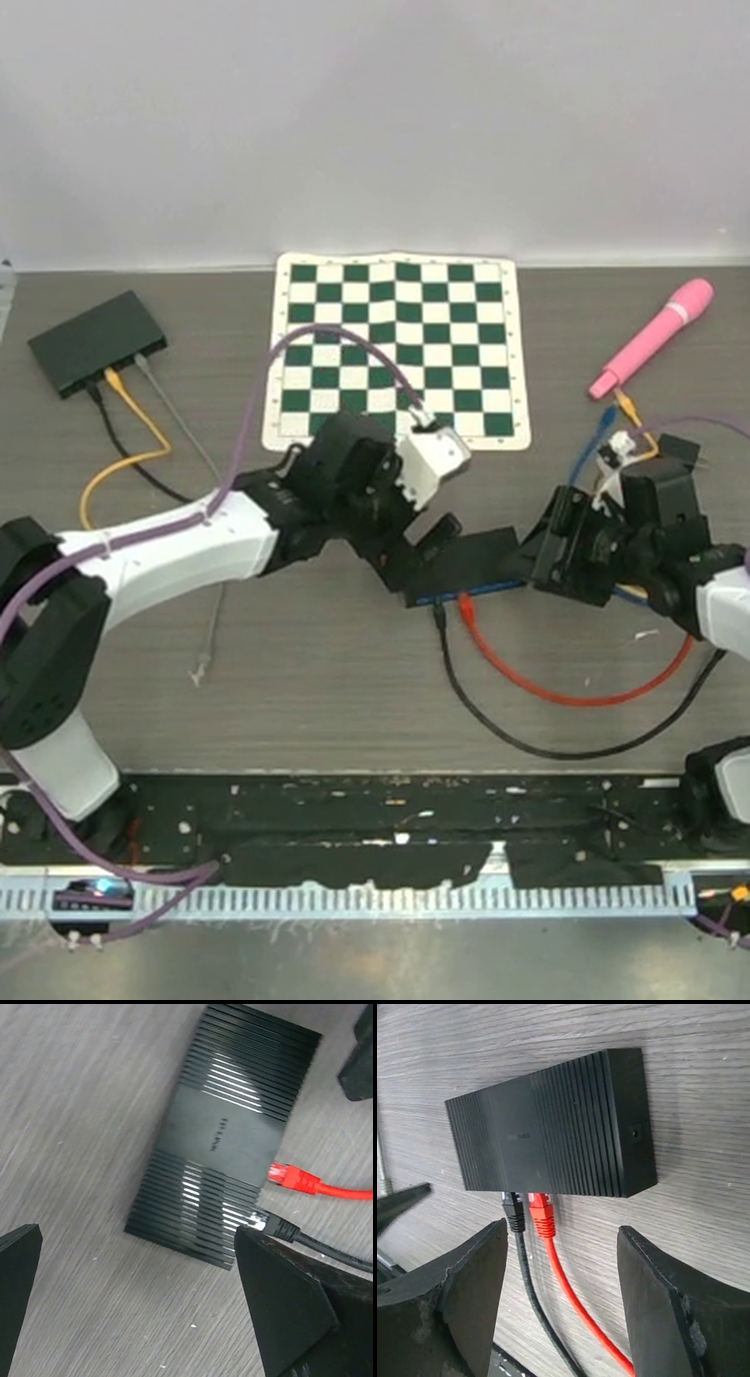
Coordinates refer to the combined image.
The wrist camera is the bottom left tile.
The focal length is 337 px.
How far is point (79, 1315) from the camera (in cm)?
22.1
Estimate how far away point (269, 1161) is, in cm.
18.6
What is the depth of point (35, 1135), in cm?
21.4
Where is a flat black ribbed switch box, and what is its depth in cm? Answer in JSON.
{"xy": [221, 1151], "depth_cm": 18.6}
